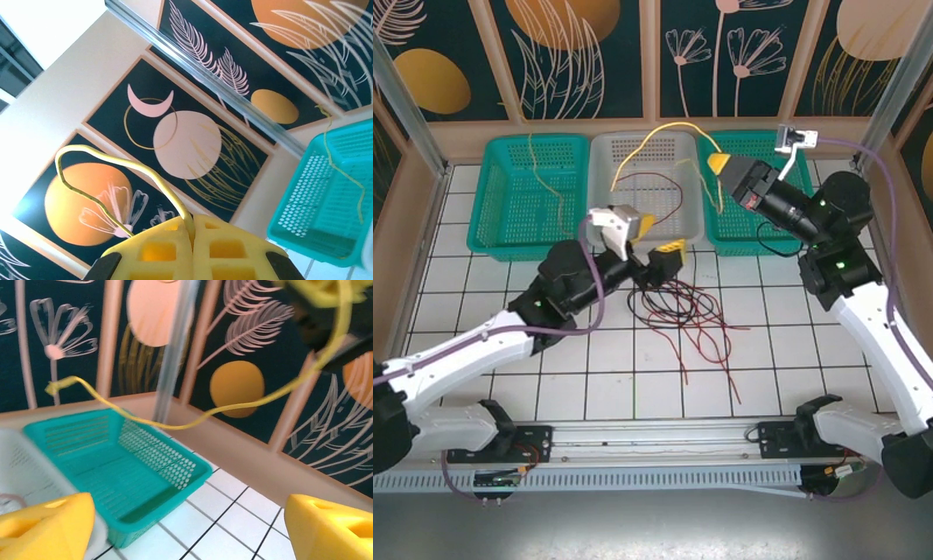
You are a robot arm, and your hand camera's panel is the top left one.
Query: What depth does the camera see the spot at <191, 33> at?
[A] 0.741m
[B] 1.291m
Result: [A] 0.741m
Query: Camera-to-spot at <321, 135> range?
[A] 0.303m
[B] 0.681m
[C] 0.202m
[D] 0.455m
Result: [B] 0.681m
Query: When you look at this photo, can you tell me which of the two, the spot at <128, 32> or the spot at <45, 202>, is positioned farther away from the camera that took it?
[A] the spot at <128, 32>
[B] the spot at <45, 202>
Result: [A] the spot at <128, 32>
Query: The spot at <33, 239> — depth?
[A] 0.955m
[B] 0.679m
Result: [B] 0.679m
Query: Are the camera and the spot at <361, 196> less than 0.3m apart?
[A] No
[B] Yes
Result: [A] No
Query: How far away does the spot at <42, 117> sit from the point where this was shot?
[A] 0.728m
[B] 0.127m
[C] 0.407m
[D] 0.228m
Result: [A] 0.728m
Query: Using depth, how far is the spot at <128, 32> from the spot at <361, 196>?
[A] 1.873m
[B] 0.882m
Result: [B] 0.882m
Query: dist the spot at <45, 202> to the spot at <191, 33>?
[A] 1.538m
[B] 3.378m
[C] 0.700m
[D] 7.420m
Result: [C] 0.700m
